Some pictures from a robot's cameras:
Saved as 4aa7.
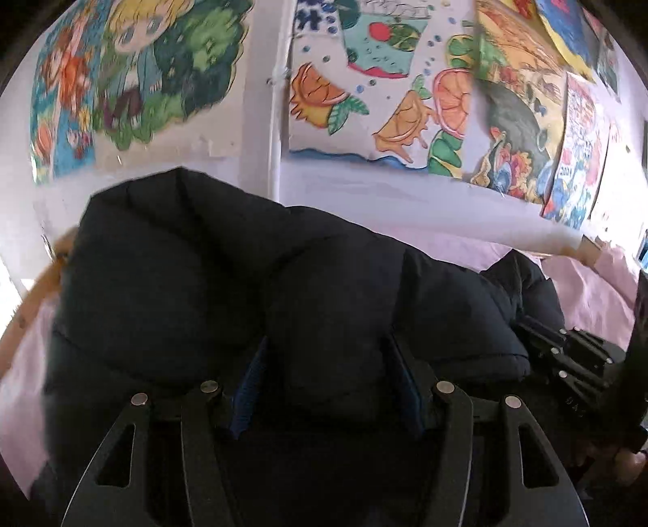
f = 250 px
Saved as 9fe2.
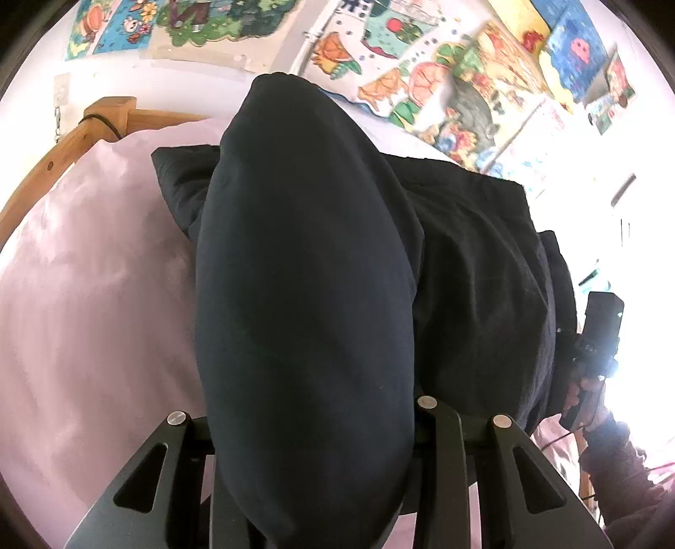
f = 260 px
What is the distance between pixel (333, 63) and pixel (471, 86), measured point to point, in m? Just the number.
0.316

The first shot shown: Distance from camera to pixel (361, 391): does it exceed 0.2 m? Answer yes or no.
no

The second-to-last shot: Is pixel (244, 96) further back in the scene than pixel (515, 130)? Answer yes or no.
no

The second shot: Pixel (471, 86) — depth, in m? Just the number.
0.395

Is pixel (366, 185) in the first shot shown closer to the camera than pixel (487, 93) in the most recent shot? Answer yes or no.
yes

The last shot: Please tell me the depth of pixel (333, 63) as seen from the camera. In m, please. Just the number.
0.347

